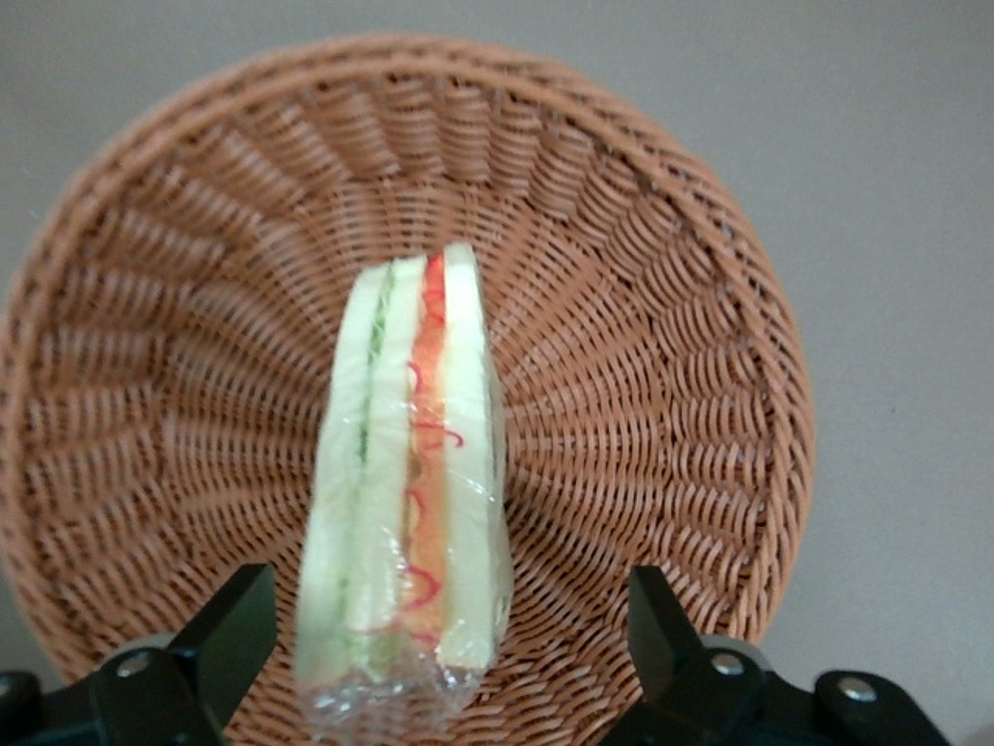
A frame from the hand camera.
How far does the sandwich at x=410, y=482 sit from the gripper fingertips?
2.8 centimetres
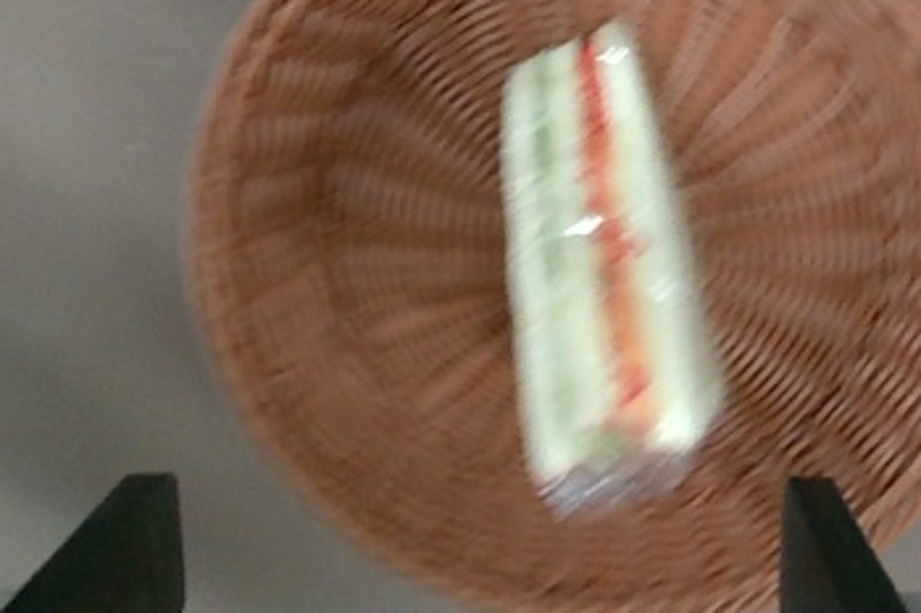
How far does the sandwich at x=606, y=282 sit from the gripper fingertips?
14.3 centimetres
